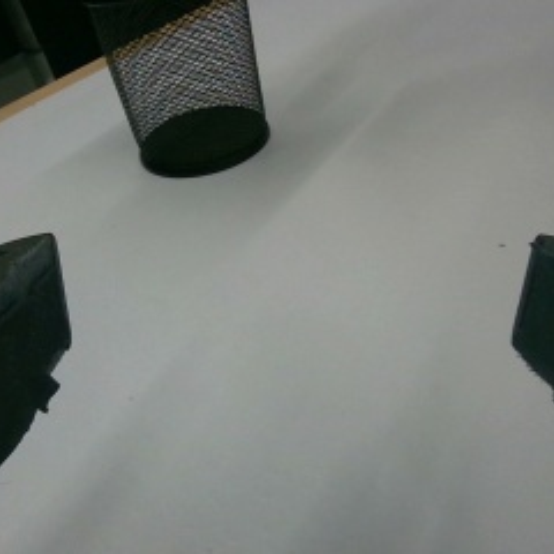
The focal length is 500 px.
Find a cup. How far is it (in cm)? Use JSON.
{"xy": [185, 79], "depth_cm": 26.5}
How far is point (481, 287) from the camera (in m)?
0.191
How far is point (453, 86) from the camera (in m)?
0.327
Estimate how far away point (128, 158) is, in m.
0.327
